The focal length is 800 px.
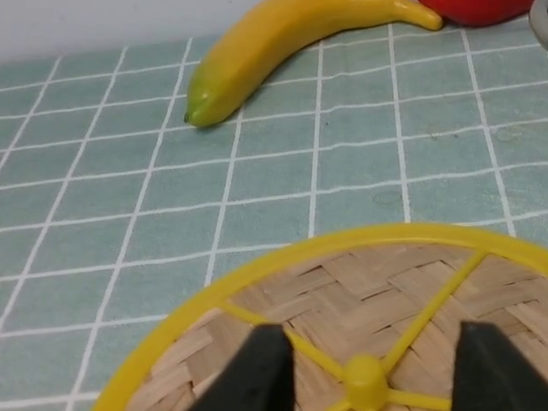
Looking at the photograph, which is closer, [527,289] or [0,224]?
[527,289]

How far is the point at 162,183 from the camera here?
1.318 feet

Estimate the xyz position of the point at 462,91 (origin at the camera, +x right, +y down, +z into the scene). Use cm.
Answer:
(10.1, -6.1, 42.0)

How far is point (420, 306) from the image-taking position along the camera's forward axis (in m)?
0.296

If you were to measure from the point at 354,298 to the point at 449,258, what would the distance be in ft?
0.138

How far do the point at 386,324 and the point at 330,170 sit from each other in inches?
4.47

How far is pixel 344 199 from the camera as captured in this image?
367 millimetres

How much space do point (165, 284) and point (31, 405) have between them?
0.069 meters

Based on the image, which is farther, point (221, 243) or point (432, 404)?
point (221, 243)

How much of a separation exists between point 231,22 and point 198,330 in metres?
0.266

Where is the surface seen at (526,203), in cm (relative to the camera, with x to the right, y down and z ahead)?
(11.0, -0.1, 34.3)

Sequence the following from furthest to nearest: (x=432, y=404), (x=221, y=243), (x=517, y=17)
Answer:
(x=517, y=17)
(x=221, y=243)
(x=432, y=404)

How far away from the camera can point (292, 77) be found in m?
0.461

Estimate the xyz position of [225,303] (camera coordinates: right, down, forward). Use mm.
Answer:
(-18, 38, 315)

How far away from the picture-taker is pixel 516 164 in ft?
1.199

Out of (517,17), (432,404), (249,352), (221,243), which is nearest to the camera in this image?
(249,352)

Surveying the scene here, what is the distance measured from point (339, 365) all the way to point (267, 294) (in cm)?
4.8

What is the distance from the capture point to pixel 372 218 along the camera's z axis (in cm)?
35.3

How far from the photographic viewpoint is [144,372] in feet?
0.976

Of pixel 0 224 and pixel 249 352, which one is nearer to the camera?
pixel 249 352

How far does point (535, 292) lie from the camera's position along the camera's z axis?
0.291 meters

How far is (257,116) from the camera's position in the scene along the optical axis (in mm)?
435
